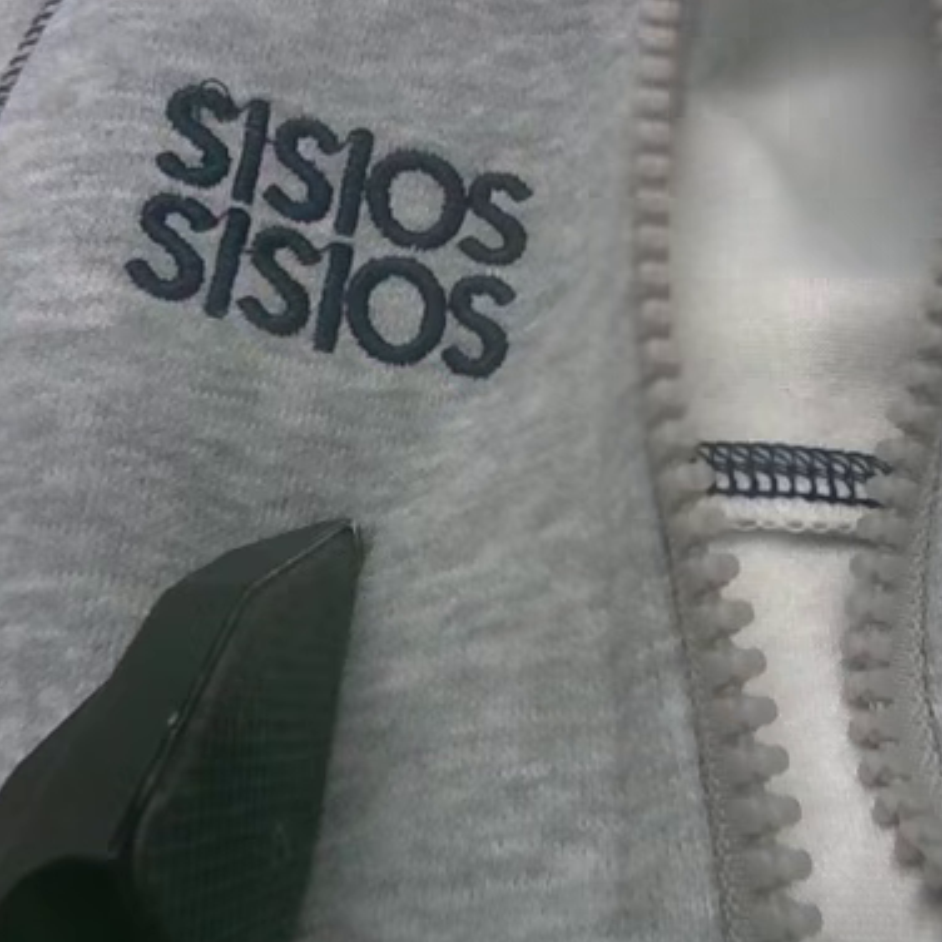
If the camera wanted to lean toward the logo, which way would it lean, left or right?
left

Nudging the logo so it sits further from the image's vertical centre line means moving it which way, right or left?
left

